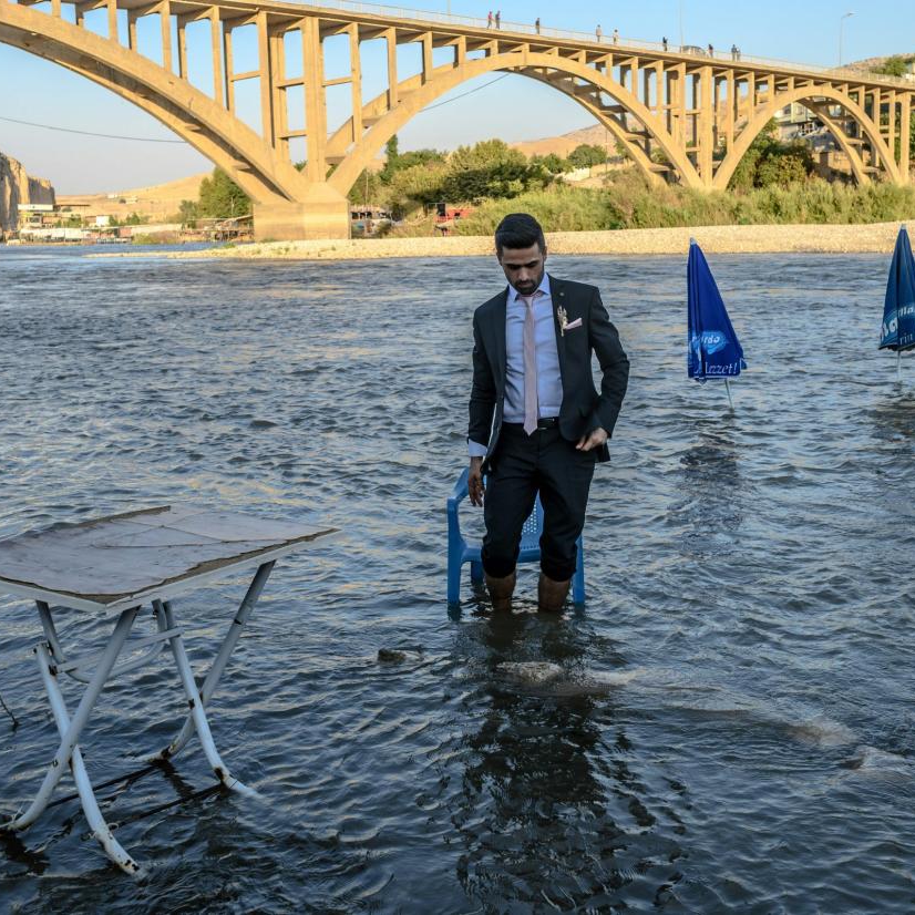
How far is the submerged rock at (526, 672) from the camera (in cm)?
484.4
